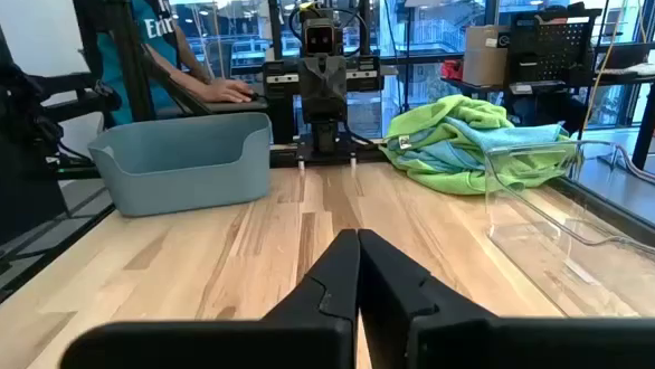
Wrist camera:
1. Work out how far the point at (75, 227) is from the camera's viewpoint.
Approx. 54.2 cm
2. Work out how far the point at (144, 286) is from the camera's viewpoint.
Approx. 40.1 cm
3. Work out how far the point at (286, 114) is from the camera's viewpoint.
Approx. 114.0 cm
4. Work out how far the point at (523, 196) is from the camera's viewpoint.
Approx. 56.9 cm
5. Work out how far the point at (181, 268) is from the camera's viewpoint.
Approx. 43.0 cm
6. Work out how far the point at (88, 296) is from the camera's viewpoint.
Approx. 38.9 cm
